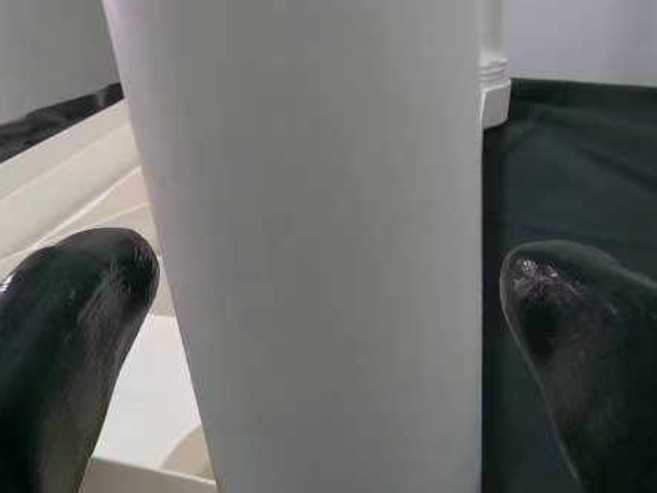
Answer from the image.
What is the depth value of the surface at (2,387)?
58 millimeters
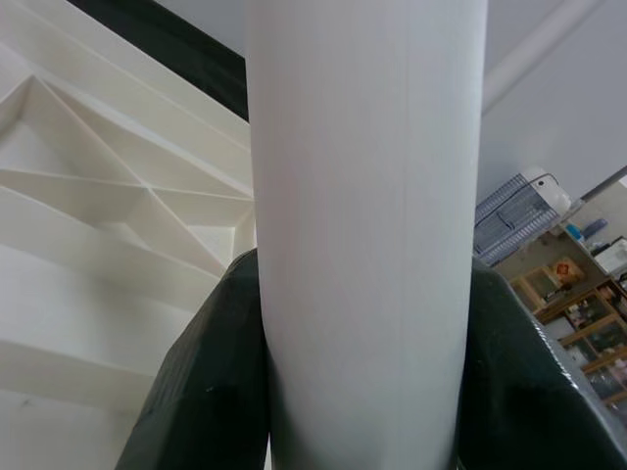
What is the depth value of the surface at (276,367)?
62 millimeters
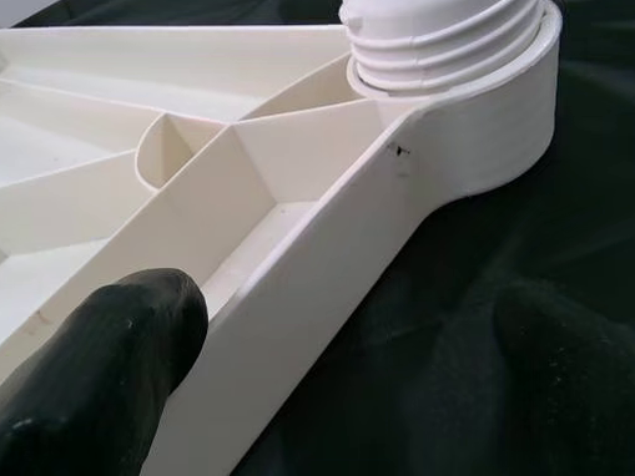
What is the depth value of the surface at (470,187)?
139 millimeters
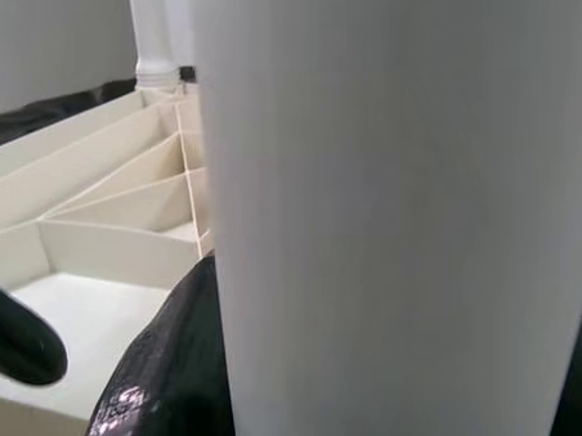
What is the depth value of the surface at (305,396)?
54 millimeters
